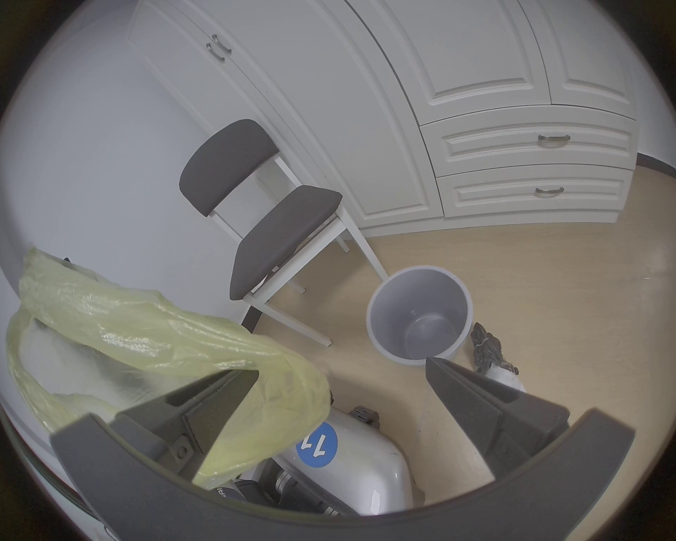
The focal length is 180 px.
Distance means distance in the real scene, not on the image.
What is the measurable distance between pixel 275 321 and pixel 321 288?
339 mm

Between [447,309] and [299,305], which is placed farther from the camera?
[299,305]

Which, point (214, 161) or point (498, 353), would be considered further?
point (214, 161)

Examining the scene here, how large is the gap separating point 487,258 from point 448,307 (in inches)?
10.94

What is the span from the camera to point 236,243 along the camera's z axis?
38.66 inches

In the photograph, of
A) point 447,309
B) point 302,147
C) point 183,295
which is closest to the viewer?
point 447,309

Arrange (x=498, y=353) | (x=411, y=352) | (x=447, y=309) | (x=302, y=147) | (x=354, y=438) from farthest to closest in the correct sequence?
(x=302, y=147), (x=411, y=352), (x=447, y=309), (x=498, y=353), (x=354, y=438)

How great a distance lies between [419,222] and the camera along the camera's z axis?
73.6 centimetres

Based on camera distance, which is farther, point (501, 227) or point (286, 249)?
point (501, 227)

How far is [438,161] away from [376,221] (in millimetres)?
384

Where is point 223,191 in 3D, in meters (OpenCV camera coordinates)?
(-0.426, -0.295, 0.575)

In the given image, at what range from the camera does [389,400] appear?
0.467 meters

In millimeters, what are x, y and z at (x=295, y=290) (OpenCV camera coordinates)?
(-247, 111, 1039)

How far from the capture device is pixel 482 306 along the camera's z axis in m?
0.471

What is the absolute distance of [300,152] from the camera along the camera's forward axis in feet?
2.059

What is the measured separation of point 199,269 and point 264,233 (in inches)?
22.64

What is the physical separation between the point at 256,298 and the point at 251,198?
0.851 m

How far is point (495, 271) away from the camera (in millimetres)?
498

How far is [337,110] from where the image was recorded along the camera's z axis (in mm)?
451

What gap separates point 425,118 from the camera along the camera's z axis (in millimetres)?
386

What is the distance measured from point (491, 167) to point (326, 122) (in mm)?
541

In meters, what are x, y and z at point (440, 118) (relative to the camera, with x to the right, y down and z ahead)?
(0.283, -0.418, 0.371)

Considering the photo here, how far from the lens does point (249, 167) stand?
57.3cm
